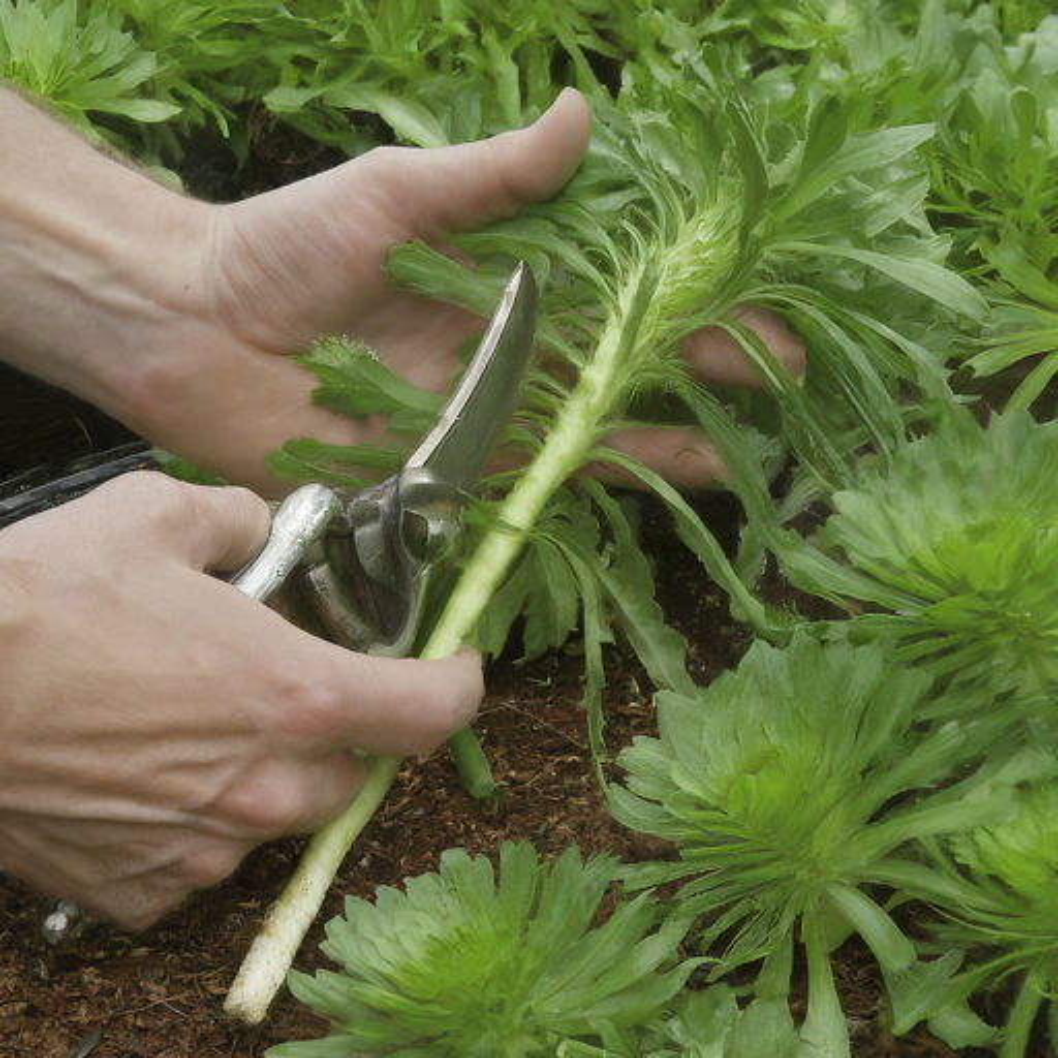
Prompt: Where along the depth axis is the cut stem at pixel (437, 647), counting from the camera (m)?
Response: 0.533 meters.

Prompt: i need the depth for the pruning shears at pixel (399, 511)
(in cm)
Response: 50.5 centimeters.

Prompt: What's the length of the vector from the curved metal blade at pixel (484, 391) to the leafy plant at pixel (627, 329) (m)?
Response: 0.057 meters.

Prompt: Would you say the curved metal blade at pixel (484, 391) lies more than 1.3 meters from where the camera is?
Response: Nope.

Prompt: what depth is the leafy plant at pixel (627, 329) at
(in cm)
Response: 55.3 centimeters.

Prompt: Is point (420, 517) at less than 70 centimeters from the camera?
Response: Yep.

